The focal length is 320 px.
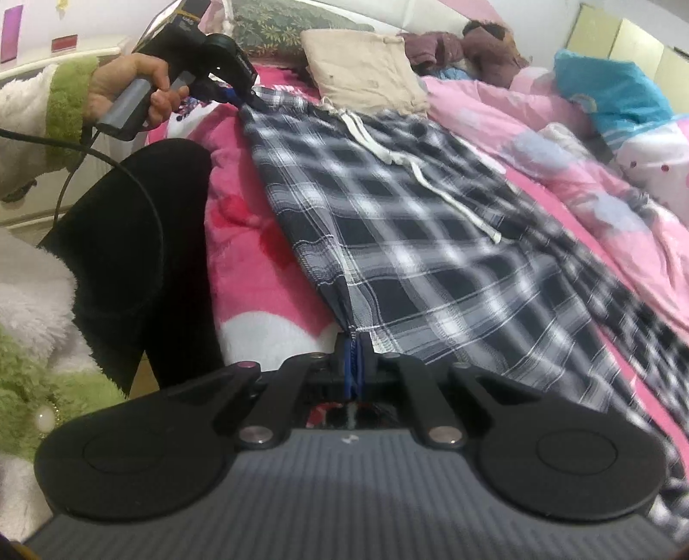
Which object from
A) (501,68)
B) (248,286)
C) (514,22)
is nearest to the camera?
(248,286)

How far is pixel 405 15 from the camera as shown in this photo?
0.975 meters

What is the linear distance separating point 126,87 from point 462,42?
121.6cm

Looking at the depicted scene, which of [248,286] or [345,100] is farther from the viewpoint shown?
[345,100]

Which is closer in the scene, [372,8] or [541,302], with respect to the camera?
[541,302]

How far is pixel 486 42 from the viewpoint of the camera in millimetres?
902

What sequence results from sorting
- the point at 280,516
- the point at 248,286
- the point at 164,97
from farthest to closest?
the point at 164,97
the point at 248,286
the point at 280,516

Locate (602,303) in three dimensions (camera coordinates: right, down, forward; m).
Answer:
(0.316, 0.041, 0.312)

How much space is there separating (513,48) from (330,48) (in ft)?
3.074

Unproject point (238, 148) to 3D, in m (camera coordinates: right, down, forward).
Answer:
(-0.116, -0.128, 0.309)

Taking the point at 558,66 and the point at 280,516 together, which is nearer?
the point at 280,516

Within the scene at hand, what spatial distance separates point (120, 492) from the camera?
0.035m

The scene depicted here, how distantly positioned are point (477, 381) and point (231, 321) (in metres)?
0.143

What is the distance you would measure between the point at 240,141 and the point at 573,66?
3.025ft

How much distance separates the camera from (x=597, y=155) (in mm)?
664

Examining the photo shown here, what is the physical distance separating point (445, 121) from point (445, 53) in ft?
1.699

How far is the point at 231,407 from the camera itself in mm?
72

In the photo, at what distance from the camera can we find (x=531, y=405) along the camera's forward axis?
65 millimetres

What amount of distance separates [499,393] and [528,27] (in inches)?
90.04

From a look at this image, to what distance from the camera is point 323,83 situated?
21.16 inches

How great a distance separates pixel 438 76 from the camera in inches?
39.50

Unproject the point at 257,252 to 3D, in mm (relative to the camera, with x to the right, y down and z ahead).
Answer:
(-62, -12, 211)

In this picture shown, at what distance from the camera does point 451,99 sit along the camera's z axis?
2.208 ft
